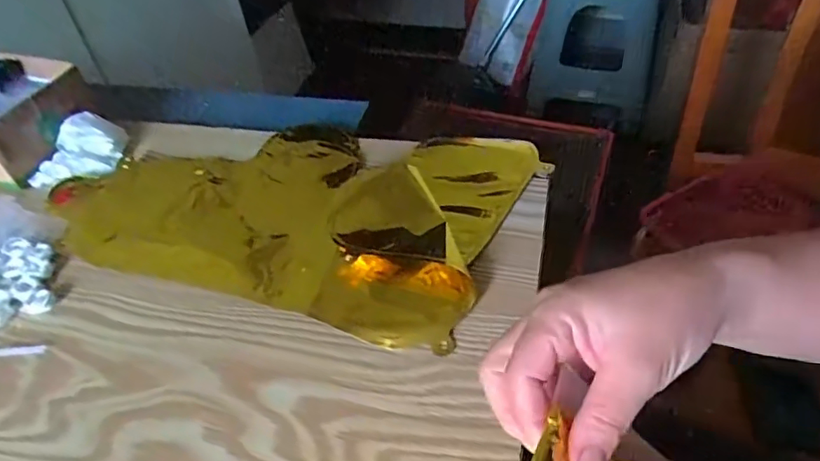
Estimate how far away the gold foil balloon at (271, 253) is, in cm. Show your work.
Endpoints: (48, 204), (497, 233)
Real size ≈ 39.8 cm
Size in pixels = √((497 − 48)² + (233 − 204)²) = 450 px
Focal length ≈ 550 px
Depth = focal length × real size / size in pixels = 550 × 39.8 / 450 = 48.6 cm
